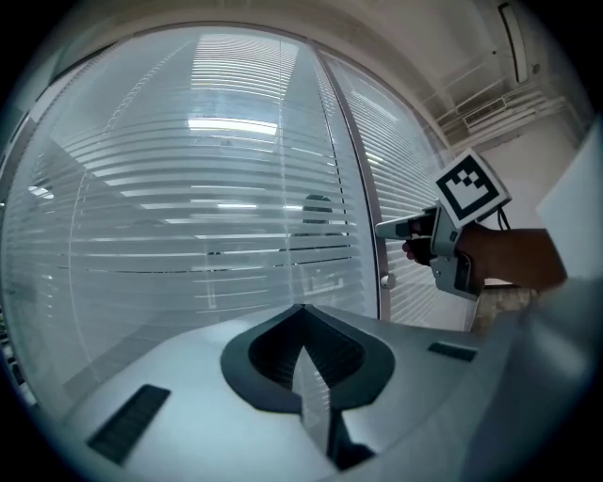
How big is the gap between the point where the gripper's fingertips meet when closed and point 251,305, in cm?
9.2

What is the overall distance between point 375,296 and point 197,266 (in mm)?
289

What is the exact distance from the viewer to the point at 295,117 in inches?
9.03

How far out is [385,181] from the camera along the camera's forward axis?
1.011 feet

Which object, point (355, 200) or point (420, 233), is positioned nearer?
point (420, 233)

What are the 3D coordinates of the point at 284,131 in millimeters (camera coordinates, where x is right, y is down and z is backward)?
(-33, -193, -214)

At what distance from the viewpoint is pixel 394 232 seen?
190 mm

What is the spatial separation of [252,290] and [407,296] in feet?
1.15

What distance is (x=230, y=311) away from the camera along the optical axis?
0.489 feet

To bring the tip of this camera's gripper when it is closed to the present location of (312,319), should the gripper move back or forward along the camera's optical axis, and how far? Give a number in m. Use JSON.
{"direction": "back", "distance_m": 0.022}

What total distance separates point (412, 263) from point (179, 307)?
465mm

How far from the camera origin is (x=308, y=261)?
0.20 metres

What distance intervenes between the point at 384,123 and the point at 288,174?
0.50 meters

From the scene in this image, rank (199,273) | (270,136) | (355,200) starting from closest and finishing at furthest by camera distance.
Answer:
1. (199,273)
2. (270,136)
3. (355,200)

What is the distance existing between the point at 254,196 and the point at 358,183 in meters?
0.20

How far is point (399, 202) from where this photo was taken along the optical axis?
319 mm

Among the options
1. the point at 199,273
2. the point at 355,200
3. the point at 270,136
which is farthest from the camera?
the point at 355,200

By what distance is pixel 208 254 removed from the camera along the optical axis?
0.15 m

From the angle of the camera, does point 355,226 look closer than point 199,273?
No

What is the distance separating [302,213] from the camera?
208 millimetres

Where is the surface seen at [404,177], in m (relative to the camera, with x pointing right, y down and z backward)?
(0.316, -0.195, -0.364)

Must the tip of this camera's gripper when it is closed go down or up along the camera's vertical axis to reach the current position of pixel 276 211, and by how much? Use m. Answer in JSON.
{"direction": "up", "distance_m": 0.093}

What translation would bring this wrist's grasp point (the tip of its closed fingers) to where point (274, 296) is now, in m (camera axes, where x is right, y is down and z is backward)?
(-0.044, 0.019, -0.065)

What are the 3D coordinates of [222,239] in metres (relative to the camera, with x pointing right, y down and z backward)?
(-0.096, -0.001, -0.158)

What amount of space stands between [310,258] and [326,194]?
0.11 m

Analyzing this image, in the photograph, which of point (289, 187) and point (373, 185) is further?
point (373, 185)

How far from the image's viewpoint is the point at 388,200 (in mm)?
299
